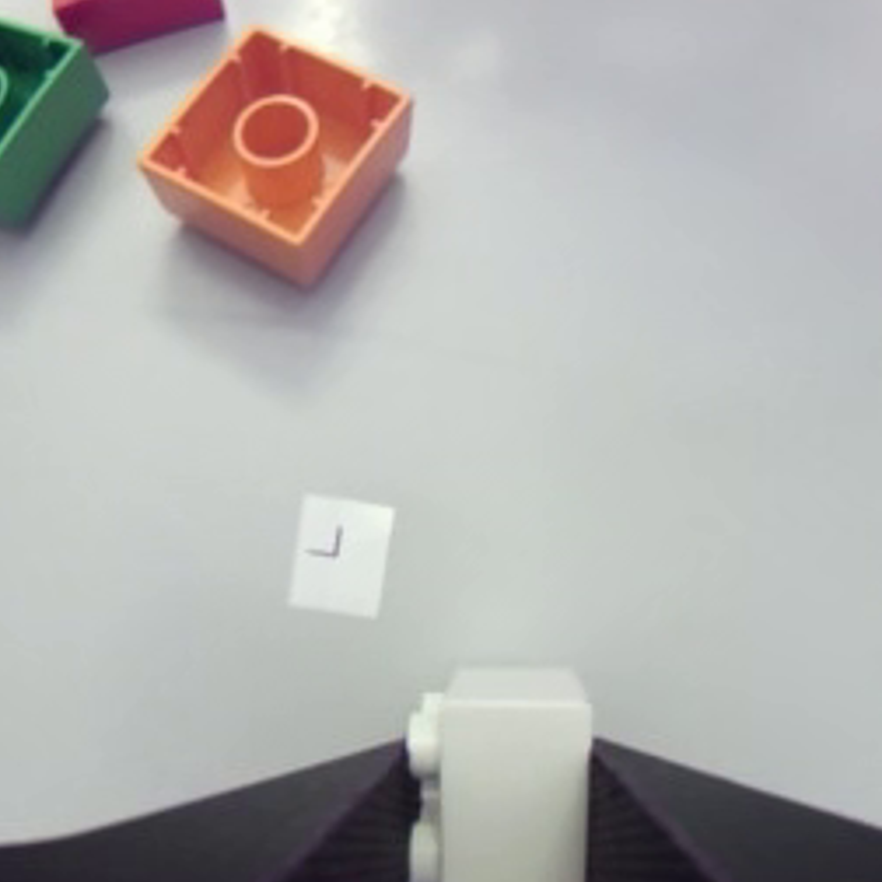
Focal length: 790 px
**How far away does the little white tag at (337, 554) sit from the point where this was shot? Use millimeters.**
Roughly 128 millimeters.

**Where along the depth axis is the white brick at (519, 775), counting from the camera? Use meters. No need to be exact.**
Roughly 0.09 meters.

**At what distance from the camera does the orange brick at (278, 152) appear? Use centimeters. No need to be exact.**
Roughly 12 centimeters.

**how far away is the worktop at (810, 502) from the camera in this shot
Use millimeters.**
Roughly 141 millimeters.

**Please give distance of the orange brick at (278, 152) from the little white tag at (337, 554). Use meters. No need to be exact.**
Roughly 0.07 meters.

